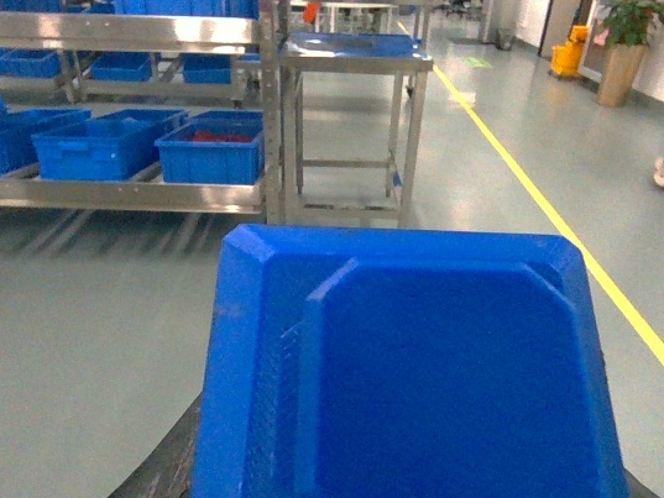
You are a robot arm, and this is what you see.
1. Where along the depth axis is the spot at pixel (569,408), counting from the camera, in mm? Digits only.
62
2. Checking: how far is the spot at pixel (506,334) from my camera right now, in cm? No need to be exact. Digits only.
6
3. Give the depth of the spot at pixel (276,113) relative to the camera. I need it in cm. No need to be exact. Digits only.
177
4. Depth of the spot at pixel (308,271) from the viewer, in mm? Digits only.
64
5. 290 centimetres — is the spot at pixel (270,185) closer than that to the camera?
yes
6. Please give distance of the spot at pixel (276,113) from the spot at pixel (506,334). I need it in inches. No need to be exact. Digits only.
71
